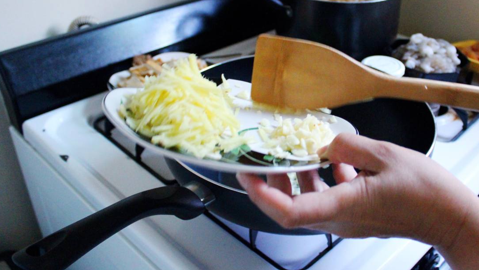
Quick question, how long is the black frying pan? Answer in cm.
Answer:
approximately 39.6 centimetres
